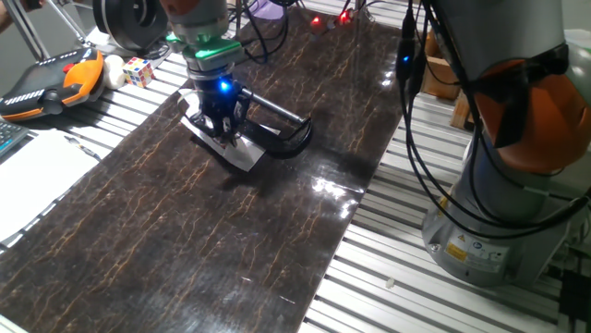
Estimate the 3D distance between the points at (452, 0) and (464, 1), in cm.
1.5
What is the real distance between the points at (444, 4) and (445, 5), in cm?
0.2
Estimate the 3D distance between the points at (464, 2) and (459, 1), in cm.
0.5
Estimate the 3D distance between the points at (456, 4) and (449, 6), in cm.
1.3
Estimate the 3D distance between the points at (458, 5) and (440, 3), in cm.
3.2
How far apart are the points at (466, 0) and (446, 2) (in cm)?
2.8
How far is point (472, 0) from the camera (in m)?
0.454
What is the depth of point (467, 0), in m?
0.457
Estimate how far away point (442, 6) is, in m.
0.493
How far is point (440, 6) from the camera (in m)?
0.502
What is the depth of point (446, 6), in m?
0.487
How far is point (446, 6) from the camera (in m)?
0.486
